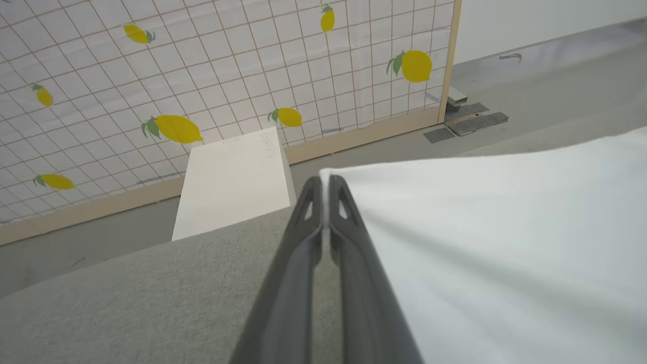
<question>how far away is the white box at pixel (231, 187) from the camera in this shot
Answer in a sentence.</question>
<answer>The white box at pixel (231, 187) sits about 54.6 centimeters away.</answer>
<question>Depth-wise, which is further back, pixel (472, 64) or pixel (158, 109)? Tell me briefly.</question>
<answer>Pixel (472, 64), I'd say.</answer>
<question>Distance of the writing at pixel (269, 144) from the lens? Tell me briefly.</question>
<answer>62.1 centimeters from the camera.</answer>
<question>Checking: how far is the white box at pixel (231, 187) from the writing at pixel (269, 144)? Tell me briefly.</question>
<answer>Close to 13.7 centimeters.</answer>
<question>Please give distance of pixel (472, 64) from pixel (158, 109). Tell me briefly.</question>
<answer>94.7 centimeters or so.</answer>
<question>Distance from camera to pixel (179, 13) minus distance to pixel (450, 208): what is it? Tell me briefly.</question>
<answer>26.6 centimeters, approximately.</answer>
